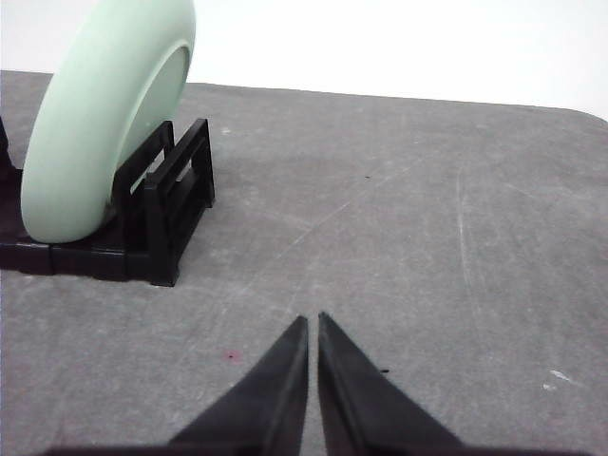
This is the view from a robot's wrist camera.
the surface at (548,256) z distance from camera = 352 millimetres
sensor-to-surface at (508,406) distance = 235 millimetres
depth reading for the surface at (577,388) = 247 millimetres
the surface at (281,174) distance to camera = 447 millimetres
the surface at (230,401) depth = 79 millimetres
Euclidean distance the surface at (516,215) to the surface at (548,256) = 62 millimetres
